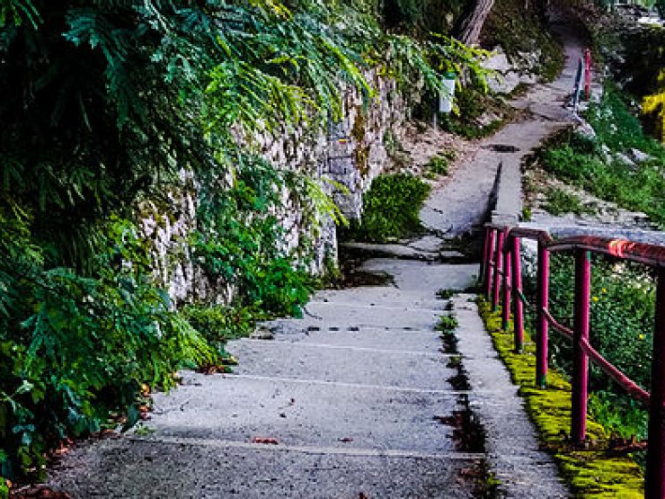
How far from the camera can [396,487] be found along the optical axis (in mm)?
2783

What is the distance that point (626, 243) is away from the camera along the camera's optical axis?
7.89 feet

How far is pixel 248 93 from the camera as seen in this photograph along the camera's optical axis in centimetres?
239

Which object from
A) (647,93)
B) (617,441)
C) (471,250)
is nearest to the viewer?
(617,441)

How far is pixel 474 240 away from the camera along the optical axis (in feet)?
40.2

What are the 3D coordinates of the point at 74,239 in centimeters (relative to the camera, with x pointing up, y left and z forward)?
(4, 109, 323)

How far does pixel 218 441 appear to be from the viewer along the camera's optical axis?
323 centimetres

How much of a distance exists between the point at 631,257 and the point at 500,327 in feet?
13.7

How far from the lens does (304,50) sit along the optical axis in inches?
105

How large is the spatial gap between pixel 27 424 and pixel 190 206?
3.41 m

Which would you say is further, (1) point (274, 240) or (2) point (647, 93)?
(2) point (647, 93)

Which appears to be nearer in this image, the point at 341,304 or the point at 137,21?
the point at 137,21

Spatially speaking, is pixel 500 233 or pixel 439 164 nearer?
pixel 500 233

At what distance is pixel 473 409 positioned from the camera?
377 centimetres

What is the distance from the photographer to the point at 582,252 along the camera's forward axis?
307 cm

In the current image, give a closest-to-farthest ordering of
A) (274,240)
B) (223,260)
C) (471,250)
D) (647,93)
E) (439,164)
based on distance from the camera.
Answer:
(223,260), (274,240), (471,250), (439,164), (647,93)

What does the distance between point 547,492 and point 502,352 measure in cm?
267

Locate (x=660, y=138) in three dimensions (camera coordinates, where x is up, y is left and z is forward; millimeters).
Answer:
(3189, -9450, 22199)

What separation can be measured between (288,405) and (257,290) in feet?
10.3

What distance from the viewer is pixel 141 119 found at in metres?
2.65

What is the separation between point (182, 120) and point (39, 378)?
113 centimetres

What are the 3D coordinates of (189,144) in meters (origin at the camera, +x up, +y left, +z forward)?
(0.43, 0.58, 3.12)

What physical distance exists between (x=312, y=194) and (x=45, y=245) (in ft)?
3.89
